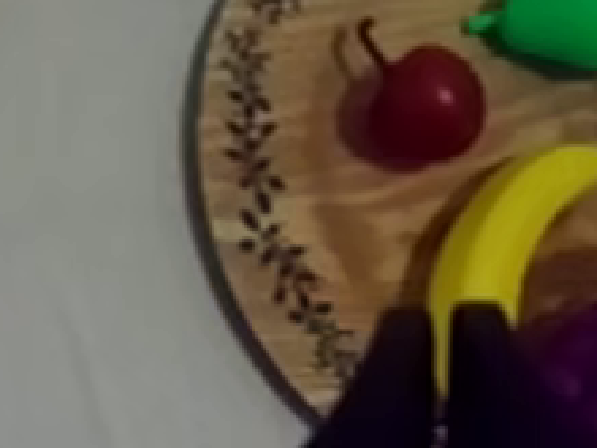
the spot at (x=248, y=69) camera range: 449 mm
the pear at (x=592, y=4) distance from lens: 464 mm
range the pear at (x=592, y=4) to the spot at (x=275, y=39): 147 mm
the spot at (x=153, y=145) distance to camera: 439 mm
